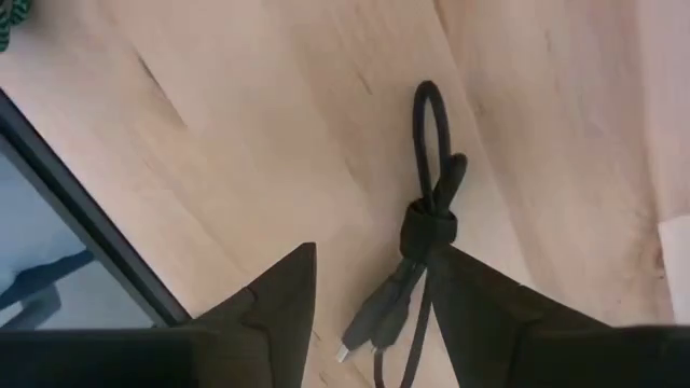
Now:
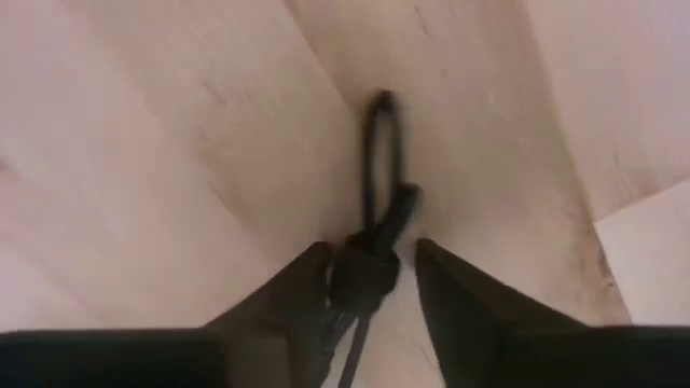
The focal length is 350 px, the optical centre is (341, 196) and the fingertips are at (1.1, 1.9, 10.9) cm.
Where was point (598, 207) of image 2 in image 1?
[665, 211]
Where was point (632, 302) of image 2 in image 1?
[676, 293]
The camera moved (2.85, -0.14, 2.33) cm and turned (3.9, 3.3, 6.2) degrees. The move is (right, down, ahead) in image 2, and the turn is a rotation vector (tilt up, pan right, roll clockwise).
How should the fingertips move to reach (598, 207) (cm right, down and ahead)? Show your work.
In image 1: (665, 211)
Lens distortion: small
Corrected for the turn = (665, 211) rotated by (-3.9, -3.3, -6.2) degrees = (631, 201)
Parallax in x = 631 - 598 = 33 px
Pixels from centre = 631 - 341 = 290 px
Depth = (focal length * move right - pixels from centre * move ahead) / parallax = (350 * 2.85 - 290 * 2.33) / 33 = (997.5 - 675.7) / 33 = 321.8 / 33 = 9.8 cm
Right of the camera = (x - centre x) * depth / focal length = (598 - 341) * 9.8 / 350 = 7.2 cm
Down from the camera = (y - centre y) * depth / focal length = (207 - 196) * 9.8 / 350 = 0.3 cm
From the fingertips = (right, down, depth) - fingertips = (7.2, 0.3, 9.8) - (1.1, 1.9, 10.9) = (6.1, -1.6, -1.1) cm
If I closed now, would that point be between the fingertips? no
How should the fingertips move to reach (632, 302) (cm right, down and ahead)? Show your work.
In image 1: (676, 293)
Lens distortion: small
Corrected for the turn = (676, 293) rotated by (-3.9, -3.3, -6.2) degrees = (654, 279)
Parallax in y = 279 - 302 = -23 px
Pixels from centre = 279 - 196 = 83 px
Depth = (focal length * move down - pixels from centre * move ahead) / parallax = (350 * (-0.14) - 83 * 2.33) / (-23) = (-49 - 193.39) / (-23) = -242.39 / (-23) = 10.5 cm
Right of the camera ~ 8.9 cm
Down from the camera ~ 3.2 cm
From the fingertips = (right, down, depth) - fingertips = (8.9, 3.2, 10.5) - (1.1, 1.9, 10.9) = (7.8, 1.3, -0.4) cm
If I closed now, would that point be between the fingertips? no
